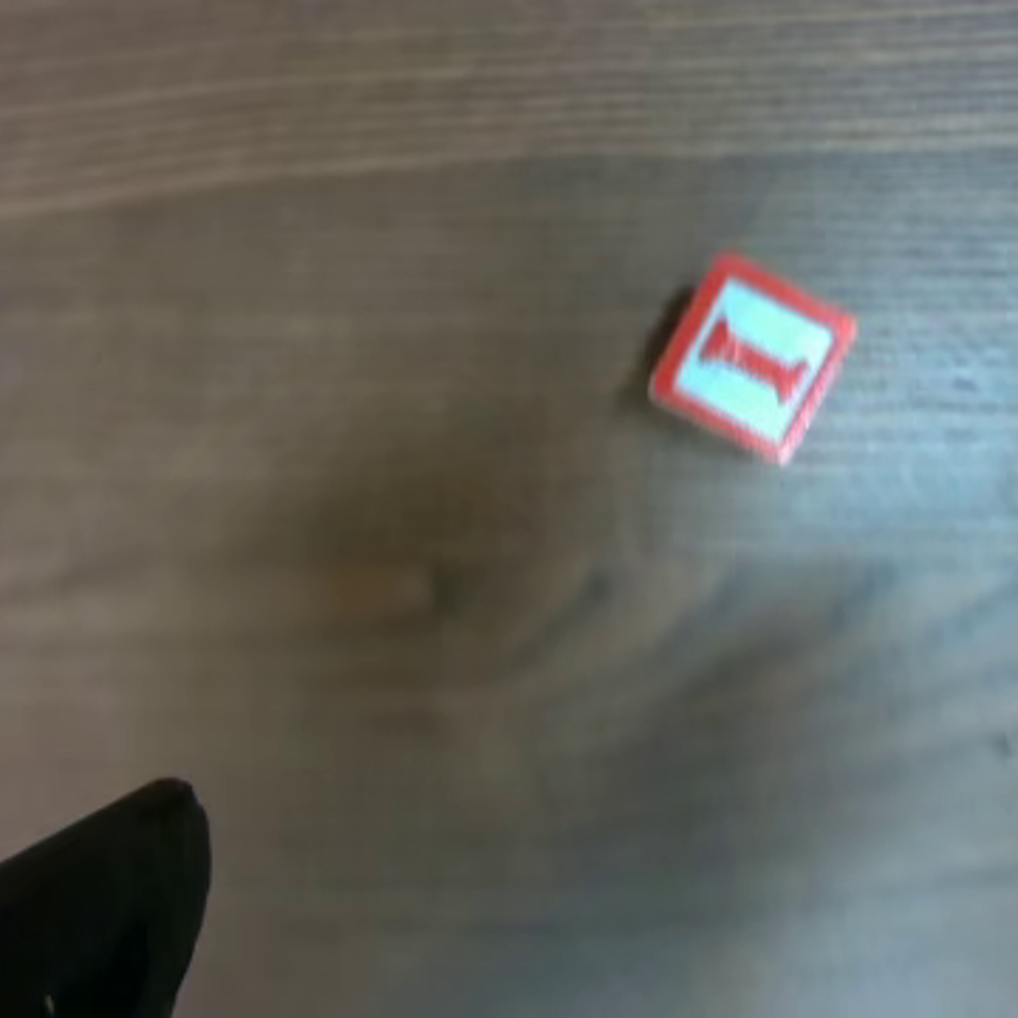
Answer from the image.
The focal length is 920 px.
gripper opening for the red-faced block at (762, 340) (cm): 2.9
